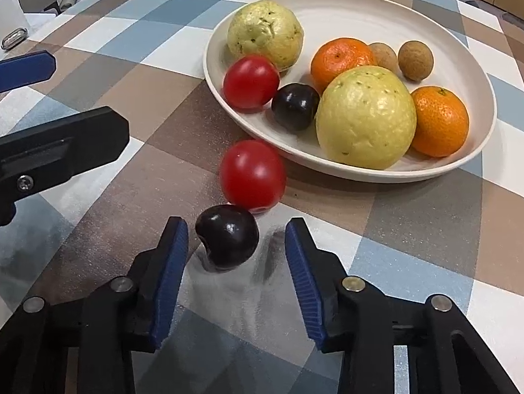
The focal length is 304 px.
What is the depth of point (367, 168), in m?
0.12
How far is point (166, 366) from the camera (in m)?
0.10
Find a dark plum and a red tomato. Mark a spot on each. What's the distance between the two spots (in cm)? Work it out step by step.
Dark plum: pixel (226, 240), depth ≈ 11.4 cm
Red tomato: pixel (253, 175), depth ≈ 12.2 cm
Offset in the image plane ≈ 2.7 cm
Depth offset = 12.2 - 11.4 = 0.8 cm
Total distance = √(offset in the image plane² + depth offset²) = √(2.7² + 0.8²) = 2.8 cm
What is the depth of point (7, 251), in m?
0.14
